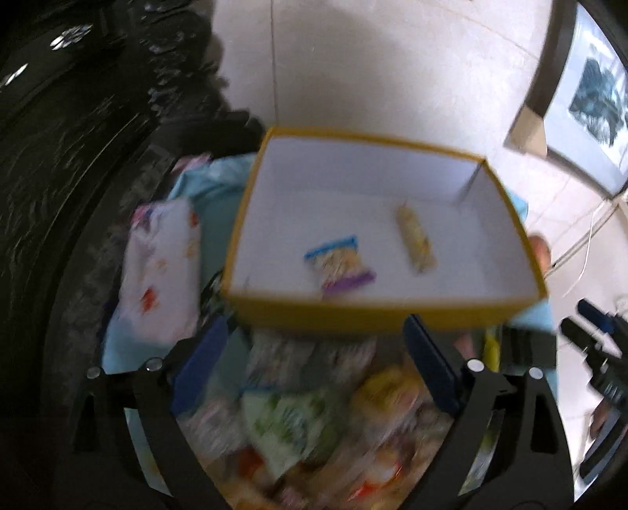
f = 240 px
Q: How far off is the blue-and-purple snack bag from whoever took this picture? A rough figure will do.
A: 30 centimetres
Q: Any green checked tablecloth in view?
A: no
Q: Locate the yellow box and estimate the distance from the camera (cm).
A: (393,312), 16 centimetres
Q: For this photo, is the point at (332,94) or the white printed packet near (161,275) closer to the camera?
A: the white printed packet near (161,275)
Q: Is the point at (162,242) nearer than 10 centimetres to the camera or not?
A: no
